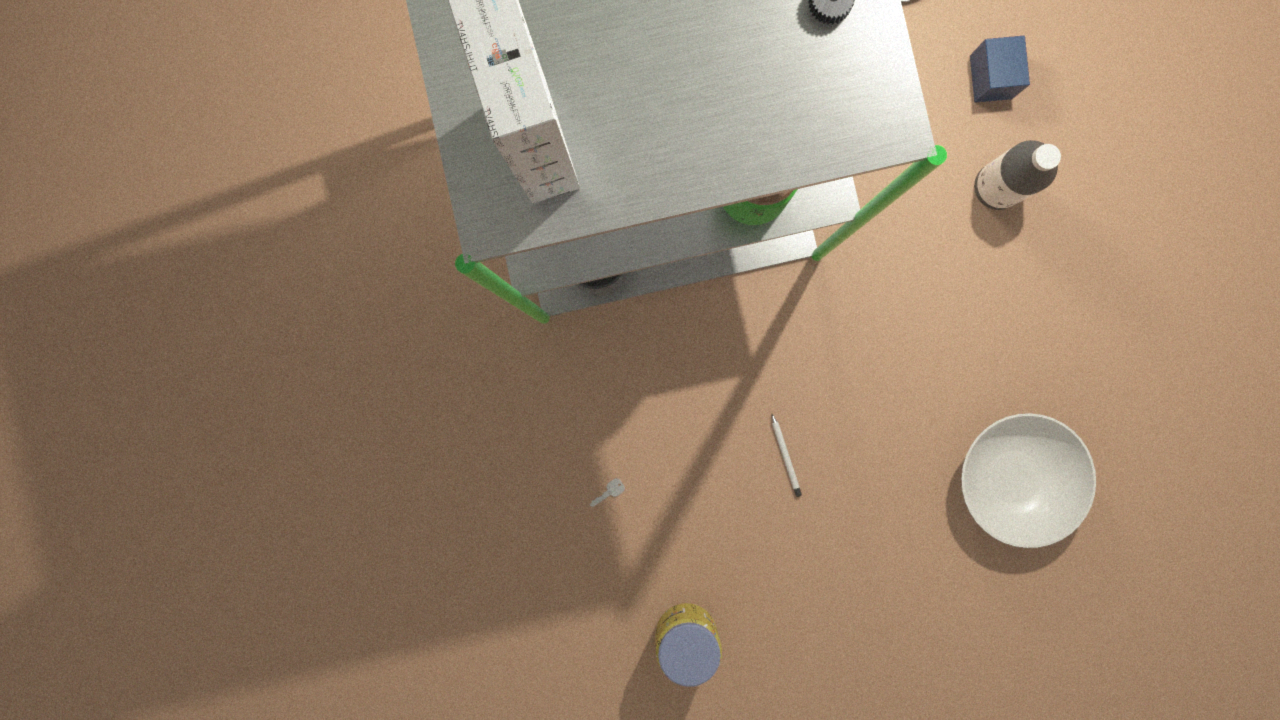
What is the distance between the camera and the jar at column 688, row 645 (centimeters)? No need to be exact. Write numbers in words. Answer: one hundred thirty-one centimetres
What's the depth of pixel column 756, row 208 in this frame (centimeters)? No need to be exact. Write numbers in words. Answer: one hundred four centimetres
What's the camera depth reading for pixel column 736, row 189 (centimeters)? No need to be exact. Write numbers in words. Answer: eighty-four centimetres
